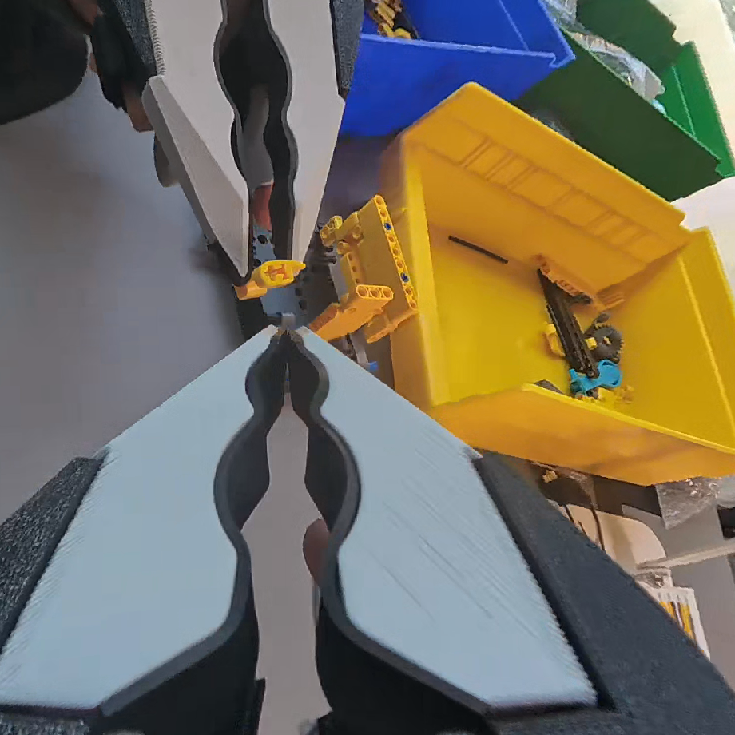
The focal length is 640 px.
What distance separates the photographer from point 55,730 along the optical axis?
56mm

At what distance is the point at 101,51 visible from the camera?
0.21m

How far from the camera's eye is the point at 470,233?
533 mm

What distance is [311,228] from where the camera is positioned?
0.21m

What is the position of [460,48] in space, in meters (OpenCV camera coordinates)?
(0.054, -0.202, 0.431)

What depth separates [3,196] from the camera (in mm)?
300

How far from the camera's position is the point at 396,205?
16.91 inches

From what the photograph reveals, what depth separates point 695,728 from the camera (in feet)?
0.21

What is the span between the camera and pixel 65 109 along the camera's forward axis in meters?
0.34

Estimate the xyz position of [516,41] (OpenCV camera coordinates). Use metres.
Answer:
(0.116, -0.270, 0.571)

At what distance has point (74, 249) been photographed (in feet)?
1.03
